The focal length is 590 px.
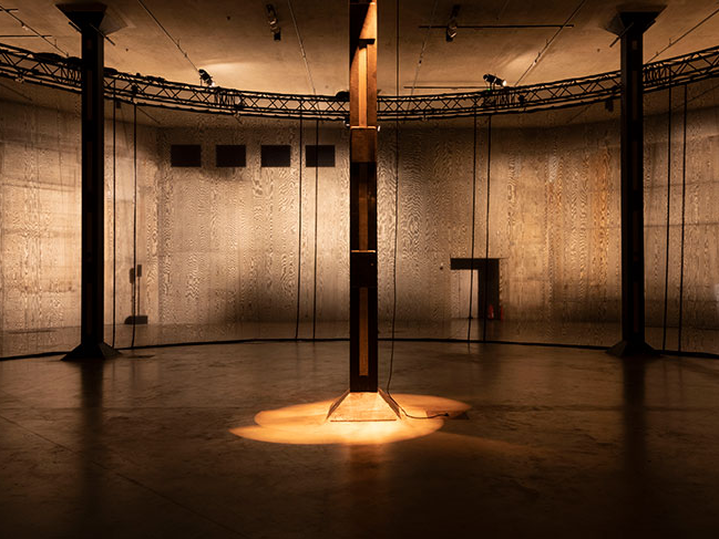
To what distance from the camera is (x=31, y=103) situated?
1396 cm

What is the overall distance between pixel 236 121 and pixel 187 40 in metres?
4.72

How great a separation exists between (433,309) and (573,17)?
8268mm

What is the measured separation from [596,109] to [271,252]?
9.31 meters

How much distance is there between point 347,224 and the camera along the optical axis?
52.5 feet

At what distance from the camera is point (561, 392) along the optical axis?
22.2 feet

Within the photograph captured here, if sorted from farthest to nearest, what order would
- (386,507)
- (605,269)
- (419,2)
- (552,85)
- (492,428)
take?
(605,269)
(552,85)
(419,2)
(492,428)
(386,507)

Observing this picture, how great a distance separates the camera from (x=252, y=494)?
3.62 m

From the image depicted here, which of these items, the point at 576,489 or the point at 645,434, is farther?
the point at 645,434

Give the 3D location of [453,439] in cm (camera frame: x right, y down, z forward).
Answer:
(78, 141, 484)

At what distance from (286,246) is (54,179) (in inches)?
229

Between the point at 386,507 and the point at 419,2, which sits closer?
the point at 386,507

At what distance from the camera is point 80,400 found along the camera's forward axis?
21.2ft

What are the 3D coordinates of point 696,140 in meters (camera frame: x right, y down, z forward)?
(8.06, -3.10, 14.00)

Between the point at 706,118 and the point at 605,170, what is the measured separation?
254 cm

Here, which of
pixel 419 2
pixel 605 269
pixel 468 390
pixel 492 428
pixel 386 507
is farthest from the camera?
pixel 605 269

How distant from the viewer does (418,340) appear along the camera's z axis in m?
11.7

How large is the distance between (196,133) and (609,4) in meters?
10.7

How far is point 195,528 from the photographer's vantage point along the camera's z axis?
3.12 meters

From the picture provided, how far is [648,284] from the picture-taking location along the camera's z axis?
47.6 feet

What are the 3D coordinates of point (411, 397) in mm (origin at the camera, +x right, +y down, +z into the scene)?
(582, 1435, 6562)

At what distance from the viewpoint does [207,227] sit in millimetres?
15817

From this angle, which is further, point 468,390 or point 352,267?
point 468,390
